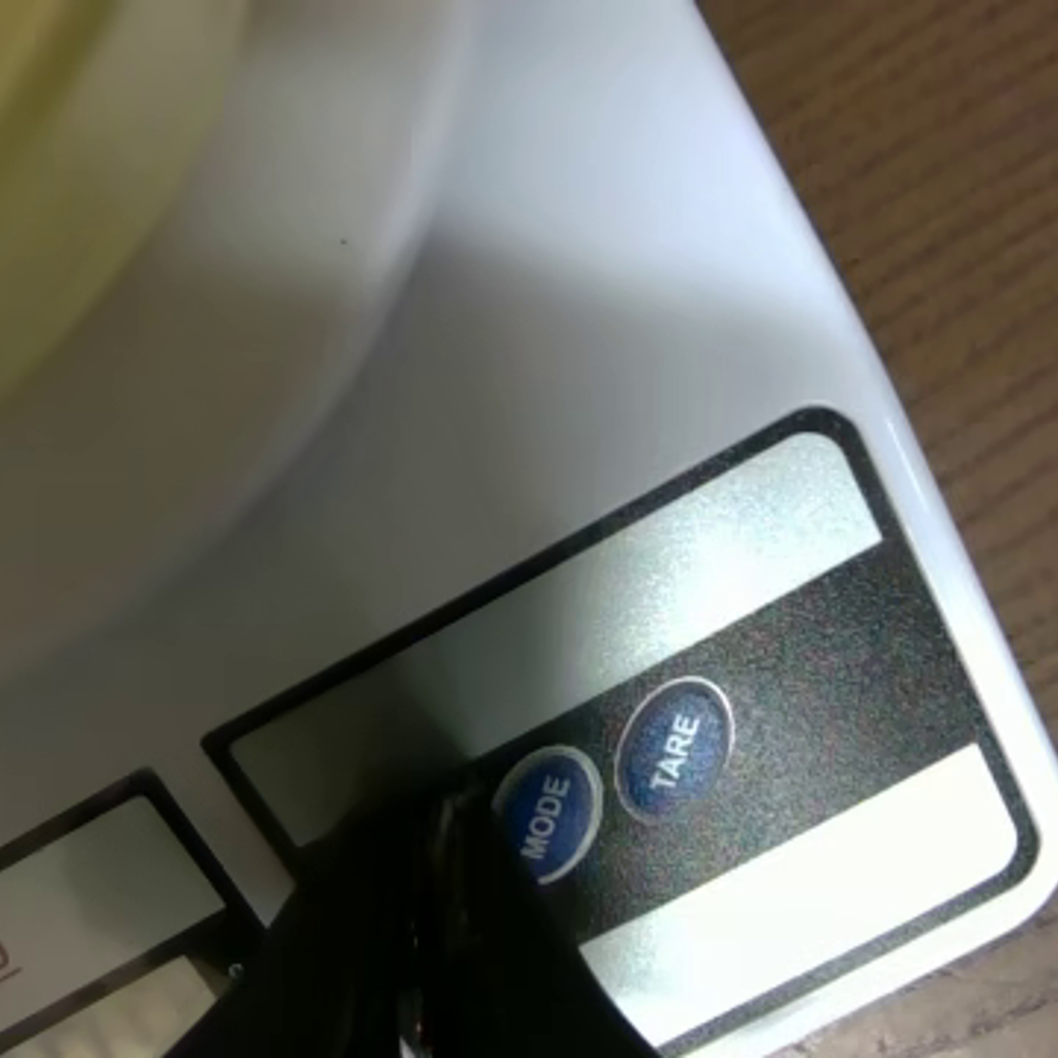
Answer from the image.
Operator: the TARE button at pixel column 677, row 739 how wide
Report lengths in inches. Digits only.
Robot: 0.6
